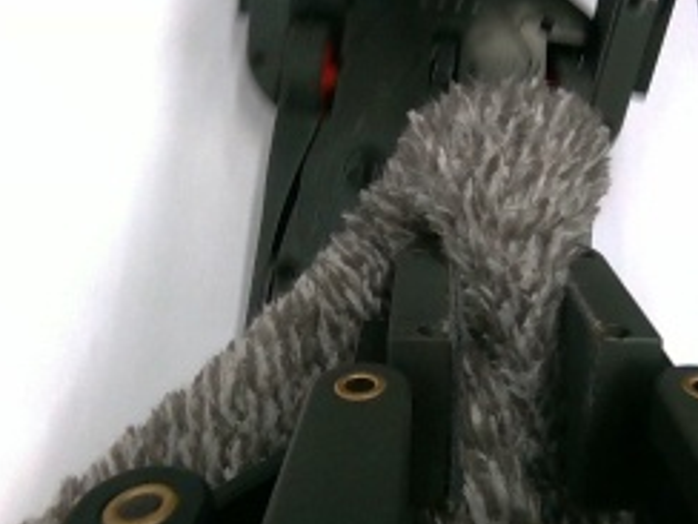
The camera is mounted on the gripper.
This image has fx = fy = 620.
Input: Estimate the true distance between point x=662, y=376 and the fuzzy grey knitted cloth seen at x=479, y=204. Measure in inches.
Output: 1.4 in
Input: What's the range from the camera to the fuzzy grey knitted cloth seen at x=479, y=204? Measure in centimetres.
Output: 8.8 cm
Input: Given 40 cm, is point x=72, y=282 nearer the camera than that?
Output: yes
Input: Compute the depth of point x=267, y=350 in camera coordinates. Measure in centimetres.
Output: 9.7 cm
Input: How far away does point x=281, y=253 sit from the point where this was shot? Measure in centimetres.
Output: 13.3 cm
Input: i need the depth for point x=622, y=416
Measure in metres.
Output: 0.073 m
